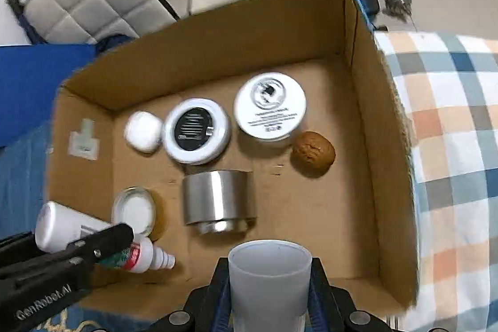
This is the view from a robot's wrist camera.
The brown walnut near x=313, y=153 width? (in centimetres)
4
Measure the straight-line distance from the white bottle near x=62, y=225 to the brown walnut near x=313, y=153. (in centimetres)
20
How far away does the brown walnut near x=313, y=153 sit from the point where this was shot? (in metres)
0.23
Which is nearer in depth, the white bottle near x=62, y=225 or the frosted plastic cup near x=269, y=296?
frosted plastic cup
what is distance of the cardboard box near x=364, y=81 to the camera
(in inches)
8
